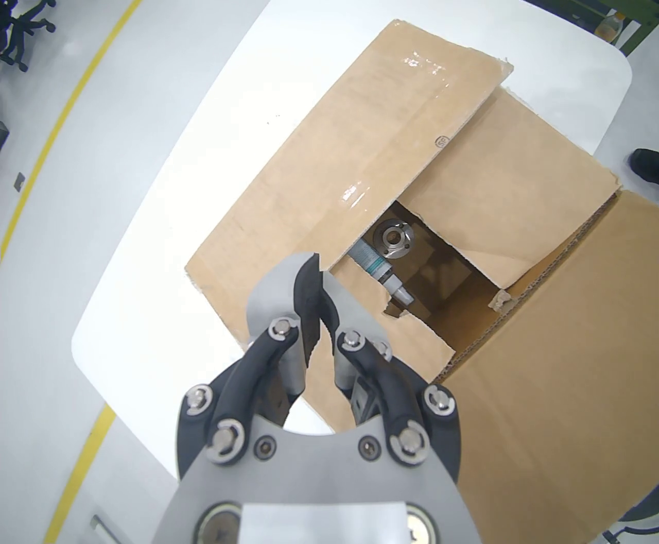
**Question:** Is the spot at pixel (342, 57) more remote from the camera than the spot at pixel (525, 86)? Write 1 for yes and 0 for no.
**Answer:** 1

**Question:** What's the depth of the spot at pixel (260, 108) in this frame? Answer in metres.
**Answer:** 0.415 m

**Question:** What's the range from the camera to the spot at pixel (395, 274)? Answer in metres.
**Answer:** 0.352 m

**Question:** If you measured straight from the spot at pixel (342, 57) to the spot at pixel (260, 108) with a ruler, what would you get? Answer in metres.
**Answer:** 0.159 m

